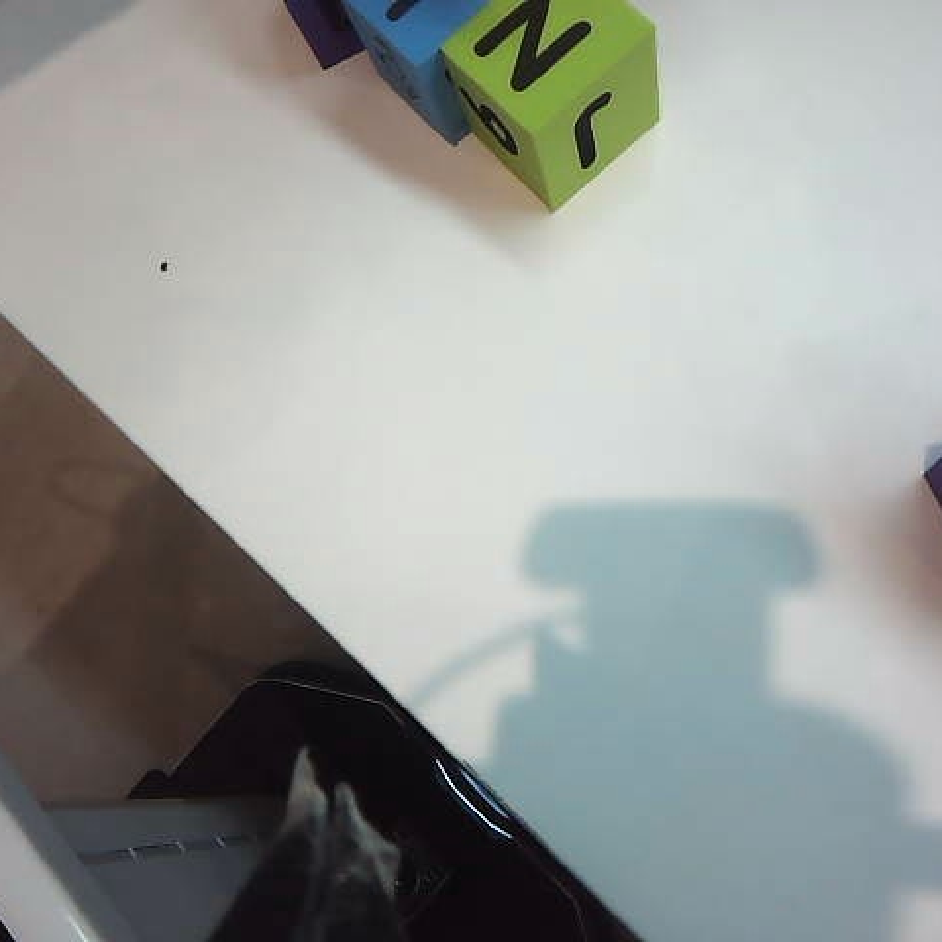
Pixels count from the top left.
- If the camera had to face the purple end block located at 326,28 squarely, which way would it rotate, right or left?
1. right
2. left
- 2.
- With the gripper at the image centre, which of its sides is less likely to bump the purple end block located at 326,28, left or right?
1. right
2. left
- 1.
